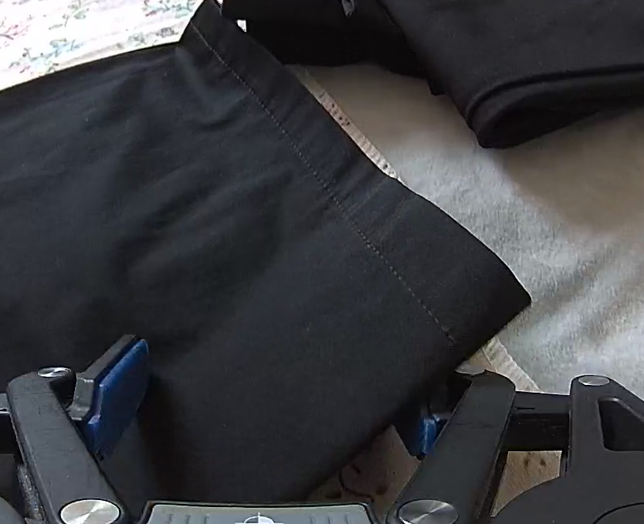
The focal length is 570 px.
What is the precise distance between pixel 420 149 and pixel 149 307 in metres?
0.109

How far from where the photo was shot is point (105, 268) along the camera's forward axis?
17.6cm

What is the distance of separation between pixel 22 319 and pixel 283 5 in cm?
15.8

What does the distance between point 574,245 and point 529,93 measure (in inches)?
2.02

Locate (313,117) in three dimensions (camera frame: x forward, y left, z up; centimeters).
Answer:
(20.3, 0.3, 5.2)

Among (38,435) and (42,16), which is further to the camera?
(42,16)

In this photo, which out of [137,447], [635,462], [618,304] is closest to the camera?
[635,462]

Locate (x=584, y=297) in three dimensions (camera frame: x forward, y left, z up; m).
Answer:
(0.158, -0.078, -0.012)

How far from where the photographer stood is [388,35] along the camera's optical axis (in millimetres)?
214

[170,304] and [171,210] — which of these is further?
[171,210]

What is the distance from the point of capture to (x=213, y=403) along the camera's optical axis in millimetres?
132

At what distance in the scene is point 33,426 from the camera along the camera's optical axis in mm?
75

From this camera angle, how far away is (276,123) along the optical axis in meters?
0.209

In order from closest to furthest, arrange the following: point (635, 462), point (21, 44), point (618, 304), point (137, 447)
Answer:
1. point (635, 462)
2. point (137, 447)
3. point (618, 304)
4. point (21, 44)

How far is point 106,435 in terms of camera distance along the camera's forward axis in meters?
0.098

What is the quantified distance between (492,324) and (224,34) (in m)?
0.181

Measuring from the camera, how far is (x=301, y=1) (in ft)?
0.717

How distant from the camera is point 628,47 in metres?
0.189

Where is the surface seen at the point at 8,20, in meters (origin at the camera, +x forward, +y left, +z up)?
(0.327, 0.213, 0.163)

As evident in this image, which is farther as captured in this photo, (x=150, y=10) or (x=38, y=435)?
(x=150, y=10)

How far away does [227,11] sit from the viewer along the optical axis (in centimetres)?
22.1

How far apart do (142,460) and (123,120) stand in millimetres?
151

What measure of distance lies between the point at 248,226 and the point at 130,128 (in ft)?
0.260
